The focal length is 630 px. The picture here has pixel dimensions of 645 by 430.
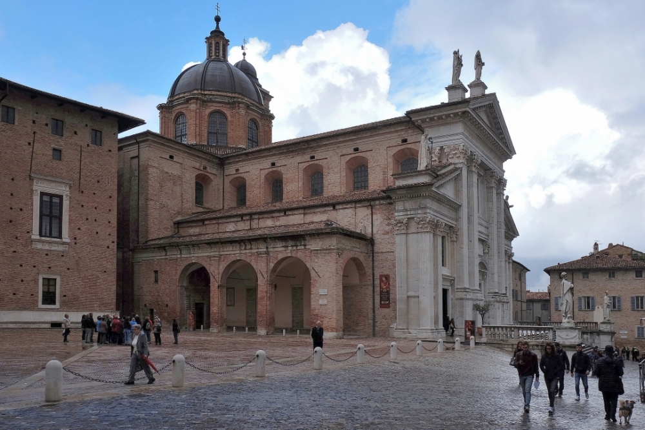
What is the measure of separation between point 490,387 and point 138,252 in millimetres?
26146

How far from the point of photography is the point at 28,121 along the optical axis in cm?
2936

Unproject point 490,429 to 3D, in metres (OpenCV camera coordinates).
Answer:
(2.45, 3.13, 9.14)

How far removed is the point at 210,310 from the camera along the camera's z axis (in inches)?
1302

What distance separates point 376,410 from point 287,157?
28.8 meters

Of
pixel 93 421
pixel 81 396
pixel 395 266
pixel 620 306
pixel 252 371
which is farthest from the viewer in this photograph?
pixel 620 306

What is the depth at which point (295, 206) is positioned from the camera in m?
32.8

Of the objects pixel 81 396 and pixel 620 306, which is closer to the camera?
pixel 81 396

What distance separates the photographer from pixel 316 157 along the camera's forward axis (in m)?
36.8

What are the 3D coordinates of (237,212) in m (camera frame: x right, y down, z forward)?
(-4.80, -0.13, 35.44)

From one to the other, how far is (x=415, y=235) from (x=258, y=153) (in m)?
14.1

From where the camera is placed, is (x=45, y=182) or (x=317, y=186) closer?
(x=45, y=182)

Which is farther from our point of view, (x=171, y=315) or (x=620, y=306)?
(x=620, y=306)

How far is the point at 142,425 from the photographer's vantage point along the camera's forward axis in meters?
8.55

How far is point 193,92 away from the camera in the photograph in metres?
45.1

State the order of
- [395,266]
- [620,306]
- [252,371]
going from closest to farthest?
[252,371] → [395,266] → [620,306]

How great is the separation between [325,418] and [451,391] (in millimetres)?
4408

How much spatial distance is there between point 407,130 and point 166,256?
14945 mm

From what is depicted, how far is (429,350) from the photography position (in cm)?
2342

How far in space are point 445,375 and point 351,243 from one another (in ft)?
45.8

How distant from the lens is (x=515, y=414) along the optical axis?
10.7 meters

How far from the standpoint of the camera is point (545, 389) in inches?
593

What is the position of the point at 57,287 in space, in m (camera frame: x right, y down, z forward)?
(-12.61, 3.46, 29.86)
